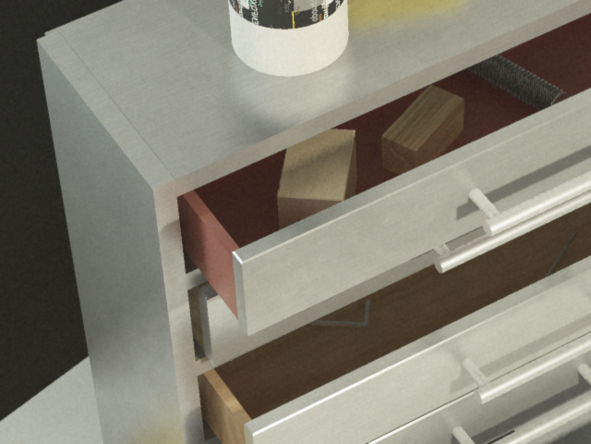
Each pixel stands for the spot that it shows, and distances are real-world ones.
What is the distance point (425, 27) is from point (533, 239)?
27.3cm

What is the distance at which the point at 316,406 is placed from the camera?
1.557 meters

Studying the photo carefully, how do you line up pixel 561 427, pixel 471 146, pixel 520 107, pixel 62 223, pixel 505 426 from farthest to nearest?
pixel 62 223 → pixel 561 427 → pixel 505 426 → pixel 520 107 → pixel 471 146

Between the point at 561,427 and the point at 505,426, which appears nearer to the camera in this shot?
the point at 505,426

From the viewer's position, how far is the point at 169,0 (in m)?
1.551

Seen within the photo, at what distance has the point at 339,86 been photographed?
1.488 metres

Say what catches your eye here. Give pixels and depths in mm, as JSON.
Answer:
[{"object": "box", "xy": [317, 175], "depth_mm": 1484}, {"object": "hex key", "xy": [347, 324], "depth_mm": 1685}]

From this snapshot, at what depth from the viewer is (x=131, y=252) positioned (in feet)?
5.032

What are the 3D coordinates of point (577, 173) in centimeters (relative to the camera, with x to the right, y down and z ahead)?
(18.5, -3.2, 153.4)

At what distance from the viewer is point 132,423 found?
1.725 m

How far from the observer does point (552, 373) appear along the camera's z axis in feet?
5.600

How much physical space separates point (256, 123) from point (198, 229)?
0.076 meters

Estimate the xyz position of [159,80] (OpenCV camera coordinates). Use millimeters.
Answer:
(-87, -91, 1499)

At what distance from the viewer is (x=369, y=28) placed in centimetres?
152.4

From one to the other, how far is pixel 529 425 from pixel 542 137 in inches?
10.92

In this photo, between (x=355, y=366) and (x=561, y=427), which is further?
(x=561, y=427)

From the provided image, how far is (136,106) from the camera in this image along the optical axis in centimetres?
148.3

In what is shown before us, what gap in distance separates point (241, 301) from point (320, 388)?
14.7 centimetres
